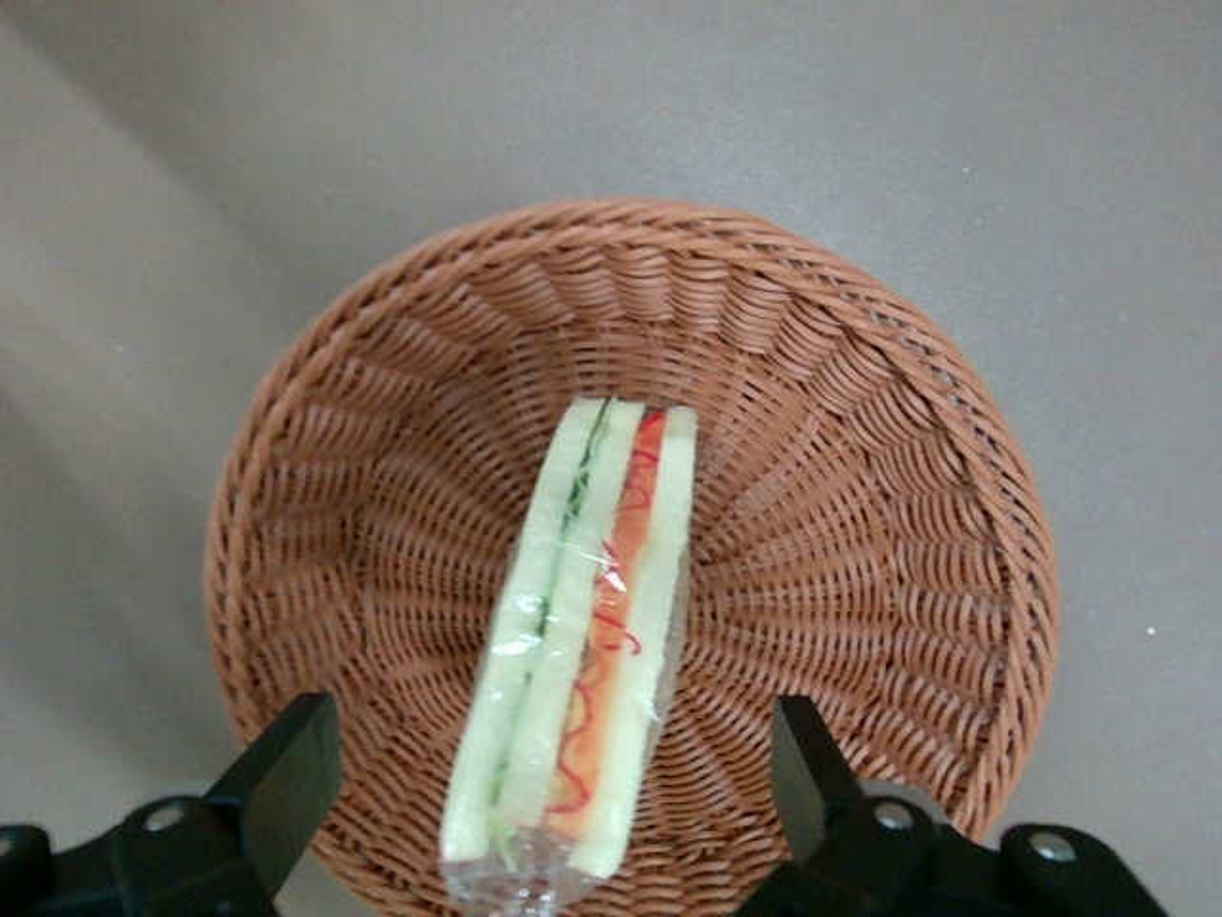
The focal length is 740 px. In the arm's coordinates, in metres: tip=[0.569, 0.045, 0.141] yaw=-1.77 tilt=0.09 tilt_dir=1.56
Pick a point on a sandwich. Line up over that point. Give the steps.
Sandwich: pixel (573, 650)
Spot straight below the gripper: (587, 619)
Error right in the picture: about -0.004 m
Error up in the picture: about -0.008 m
Picture right, in the arm's axes = (cos(yaw), sin(yaw)) = (cos(-1.77), sin(-1.77)) = (-0.198, -0.980)
Picture up, in the arm's axes = (-sin(yaw), cos(yaw)) = (0.980, -0.198)
Move = error right * picture right + error up * picture up = -0.004 * (-0.198, -0.980) + (-0.008) * (0.980, -0.198) = (-0.007, 0.006) m
New position = tip + move = (0.569, 0.045) + (-0.007, 0.006) = (0.562, 0.051) m
Distance to move = sqrt((-0.007)^2 + 0.006^2) = 0.009 m
Lined up before the move (within 0.02 m)? 0.009 < 0.02, so yes
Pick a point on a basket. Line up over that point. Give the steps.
Basket: pixel (860, 497)
Spot straight below the gripper: (587, 619)
Error right in the picture: about 0.093 m
Error up in the picture: about 0.019 m
Picture right, in the arm's axes = (cos(yaw), sin(yaw)) = (cos(-1.77), sin(-1.77)) = (-0.198, -0.980)
Picture up, in the arm's axes = (-sin(yaw), cos(yaw)) = (0.980, -0.198)
Move = error right * picture right + error up * picture up = 0.093 * (-0.198, -0.980) + 0.019 * (0.980, -0.198) = (0.000, -0.095) m
New position = tip + move = (0.569, 0.045) + (0.000, -0.095) = (0.569, -0.050) m
Distance to move = sqrt(0.000^2 + (-0.095)^2) = 0.095 m
Lined up before the move (within 0.02 m)? 0.095 >= 0.02, so no
